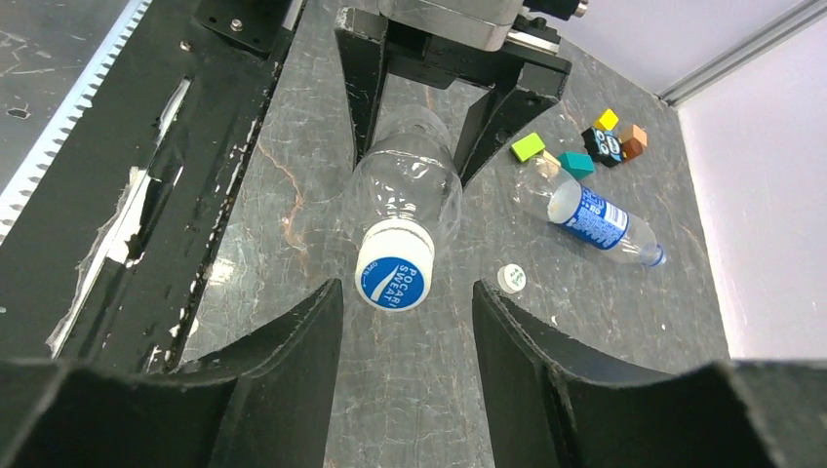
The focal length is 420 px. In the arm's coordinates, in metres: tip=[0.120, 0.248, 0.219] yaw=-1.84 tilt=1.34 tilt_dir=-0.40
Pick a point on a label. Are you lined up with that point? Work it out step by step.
Label: at (391, 283)
Going straight down, the gripper lands at: (388, 292)
Offset right in the picture ≈ 0.001 m
Offset up in the picture ≈ 0.003 m
Picture right, in the arm's axes = (cos(yaw), sin(yaw)) = (cos(-1.84), sin(-1.84)) = (-0.266, -0.964)
Picture up, in the arm's axes = (-sin(yaw), cos(yaw)) = (0.964, -0.266)
Move = offset right · picture right + offset up · picture up = 0.001 · (-0.266, -0.964) + 0.003 · (0.964, -0.266) = (0.003, -0.002) m
New position = tip + move = (0.120, 0.248) + (0.003, -0.002) = (0.123, 0.246) m
Distance to move = √(0.003² + (-0.002)²) = 0.004 m
Lined up (within 0.02 m)? 0.004 < 0.02, so yes
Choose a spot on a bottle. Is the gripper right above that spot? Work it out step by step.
Bottle: at (403, 194)
Going straight down, the gripper lands at: (388, 292)
Offset right in the picture ≈ 0.011 m
Offset up in the picture ≈ 0.050 m
Picture right, in the arm's axes = (cos(yaw), sin(yaw)) = (cos(-1.84), sin(-1.84)) = (-0.266, -0.964)
Picture up, in the arm's axes = (-sin(yaw), cos(yaw)) = (0.964, -0.266)
Move = offset right · picture right + offset up · picture up = 0.011 · (-0.266, -0.964) + 0.050 · (0.964, -0.266) = (0.045, -0.024) m
New position = tip + move = (0.120, 0.248) + (0.045, -0.024) = (0.165, 0.224) m
Distance to move = √(0.045² + (-0.024)²) = 0.051 m
Lined up (within 0.02 m)? 0.051 ≥ 0.02, so no
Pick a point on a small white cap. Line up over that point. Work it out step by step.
Small white cap: at (509, 275)
Going straight down, the gripper lands at: (388, 292)
Offset right in the picture ≈ 0.229 m
Offset up in the picture ≈ 0.095 m
Picture right, in the arm's axes = (cos(yaw), sin(yaw)) = (cos(-1.84), sin(-1.84)) = (-0.266, -0.964)
Picture up, in the arm's axes = (-sin(yaw), cos(yaw)) = (0.964, -0.266)
Move = offset right · picture right + offset up · picture up = 0.229 · (-0.266, -0.964) + 0.095 · (0.964, -0.266) = (0.031, -0.246) m
New position = tip + move = (0.120, 0.248) + (0.031, -0.246) = (0.151, 0.002) m
Distance to move = √(0.031² + (-0.246)²) = 0.248 m
Lined up to begin with (within 0.02 m)? 0.248 ≥ 0.02, so no
